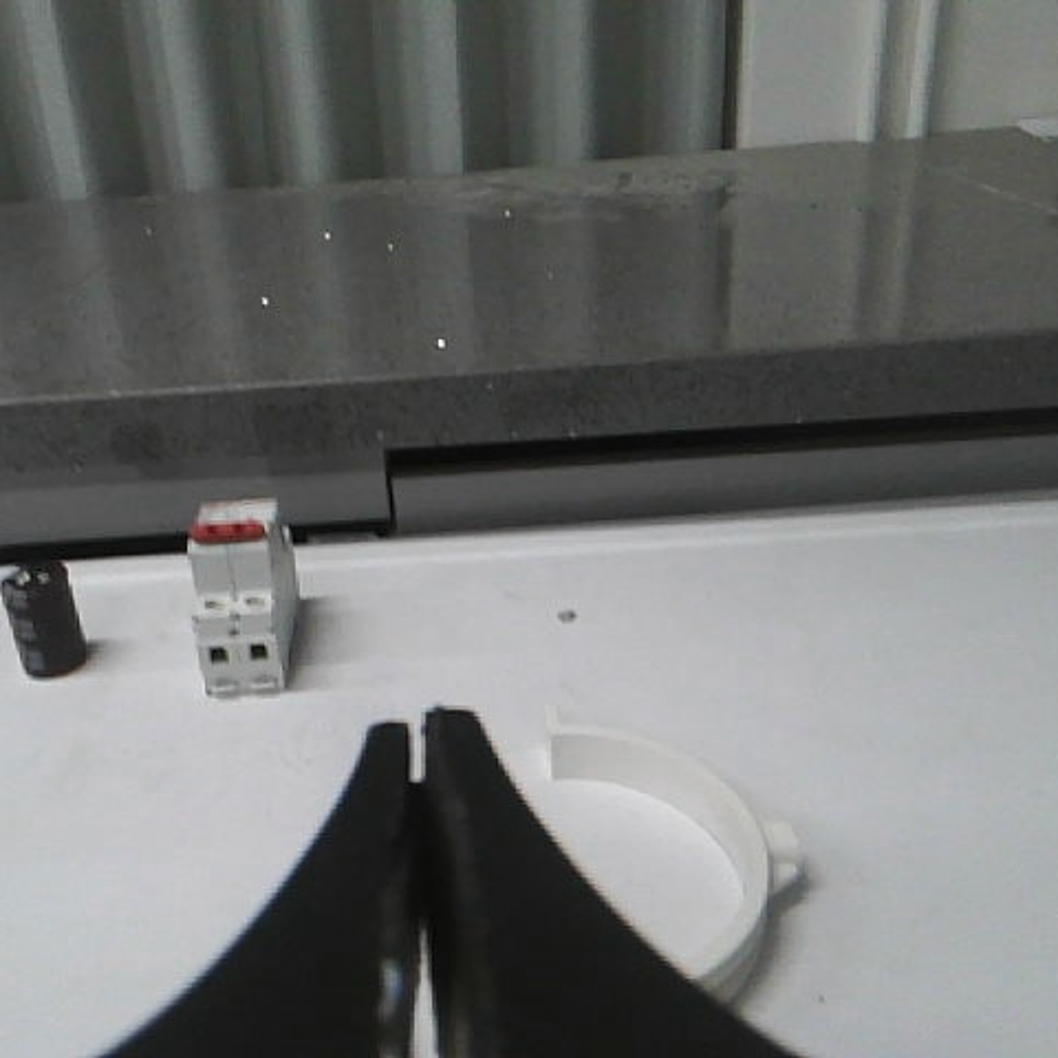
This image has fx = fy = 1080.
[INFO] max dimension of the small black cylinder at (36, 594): 5.2 centimeters.
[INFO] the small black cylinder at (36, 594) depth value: 48.5 centimeters.
